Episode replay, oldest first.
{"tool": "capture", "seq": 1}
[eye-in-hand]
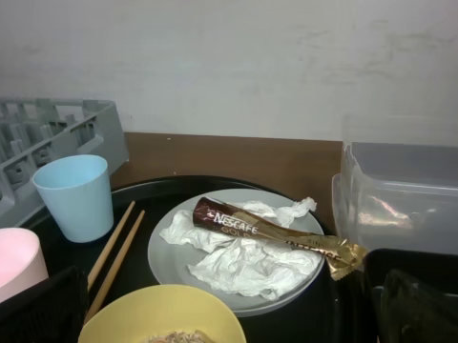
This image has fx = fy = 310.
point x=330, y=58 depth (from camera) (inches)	21.0
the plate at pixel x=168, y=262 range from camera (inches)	12.9
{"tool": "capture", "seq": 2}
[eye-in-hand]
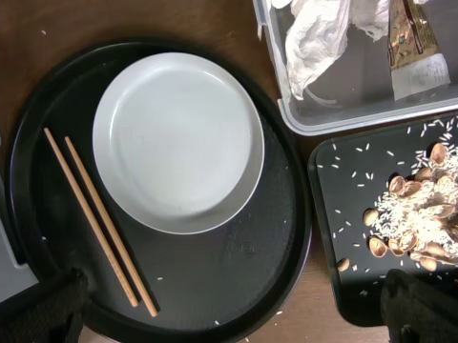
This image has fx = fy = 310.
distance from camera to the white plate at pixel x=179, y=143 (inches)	13.2
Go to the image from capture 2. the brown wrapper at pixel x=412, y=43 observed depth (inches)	8.5
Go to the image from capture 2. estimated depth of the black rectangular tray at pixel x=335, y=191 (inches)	12.3
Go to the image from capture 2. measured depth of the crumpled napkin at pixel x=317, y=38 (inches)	10.8
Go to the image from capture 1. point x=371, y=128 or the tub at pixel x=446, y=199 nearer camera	tub at pixel x=446, y=199
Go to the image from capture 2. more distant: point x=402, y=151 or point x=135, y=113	point x=135, y=113
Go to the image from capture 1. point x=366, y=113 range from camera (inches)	22.3
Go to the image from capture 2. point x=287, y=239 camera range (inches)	12.9
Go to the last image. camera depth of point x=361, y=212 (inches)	12.3
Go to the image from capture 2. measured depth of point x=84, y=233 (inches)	15.2
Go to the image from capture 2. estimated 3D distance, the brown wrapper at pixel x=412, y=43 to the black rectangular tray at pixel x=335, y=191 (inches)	5.9
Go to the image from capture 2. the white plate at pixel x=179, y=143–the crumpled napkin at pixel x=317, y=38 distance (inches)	6.7
